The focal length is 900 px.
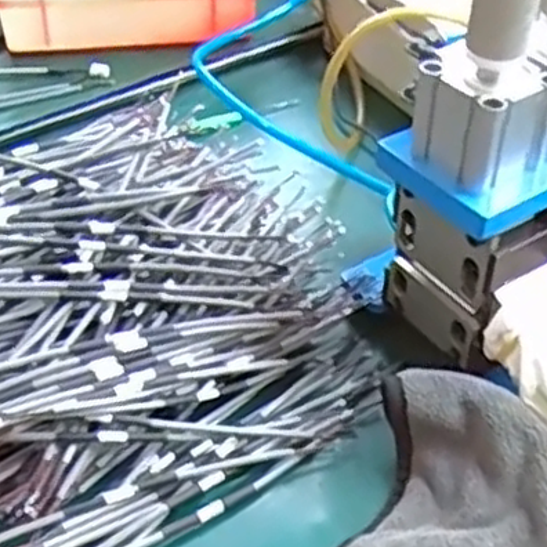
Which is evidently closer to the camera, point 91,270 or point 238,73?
point 91,270

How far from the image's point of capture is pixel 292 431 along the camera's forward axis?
50.8cm

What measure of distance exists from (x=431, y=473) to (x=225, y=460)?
10.8 centimetres

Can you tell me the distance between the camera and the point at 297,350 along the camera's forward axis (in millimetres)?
541

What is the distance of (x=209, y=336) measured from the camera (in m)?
0.516

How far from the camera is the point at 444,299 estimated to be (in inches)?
20.23

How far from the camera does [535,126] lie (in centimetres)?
44.3

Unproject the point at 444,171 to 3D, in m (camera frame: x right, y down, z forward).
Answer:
(0.087, -0.052, 0.455)

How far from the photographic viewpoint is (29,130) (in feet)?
2.319

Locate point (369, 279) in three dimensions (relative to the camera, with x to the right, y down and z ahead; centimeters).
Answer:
(6.2, 0.4, 58.5)

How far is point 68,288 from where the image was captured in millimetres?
503

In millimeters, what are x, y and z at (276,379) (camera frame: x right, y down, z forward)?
(2, 62, 534)

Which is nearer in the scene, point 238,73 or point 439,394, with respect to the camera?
point 439,394

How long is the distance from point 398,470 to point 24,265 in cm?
23.5

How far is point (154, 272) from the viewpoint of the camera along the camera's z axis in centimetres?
52.8

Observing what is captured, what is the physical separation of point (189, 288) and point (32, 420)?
0.391ft

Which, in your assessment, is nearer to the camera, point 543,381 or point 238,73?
point 543,381

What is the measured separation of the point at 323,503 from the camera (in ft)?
1.594

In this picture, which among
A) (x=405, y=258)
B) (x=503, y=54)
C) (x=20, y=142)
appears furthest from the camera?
(x=20, y=142)

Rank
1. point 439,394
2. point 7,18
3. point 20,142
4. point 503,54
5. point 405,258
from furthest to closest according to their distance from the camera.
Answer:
point 7,18
point 20,142
point 405,258
point 439,394
point 503,54

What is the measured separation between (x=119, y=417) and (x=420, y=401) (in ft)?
0.513

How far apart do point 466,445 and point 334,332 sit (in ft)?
0.395

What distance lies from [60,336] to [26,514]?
97mm
